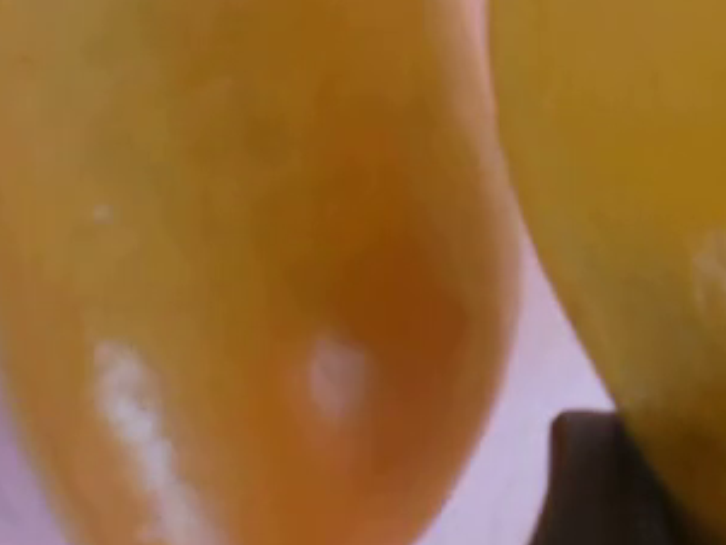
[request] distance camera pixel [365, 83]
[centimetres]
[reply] 15.5 centimetres
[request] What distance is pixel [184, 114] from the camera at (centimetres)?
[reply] 15.1 centimetres
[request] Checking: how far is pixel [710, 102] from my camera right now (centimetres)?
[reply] 8.2 centimetres
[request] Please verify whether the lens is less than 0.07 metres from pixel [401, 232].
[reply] no
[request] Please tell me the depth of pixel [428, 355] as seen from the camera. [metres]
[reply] 0.162 metres
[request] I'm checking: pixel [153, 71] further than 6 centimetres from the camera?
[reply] yes
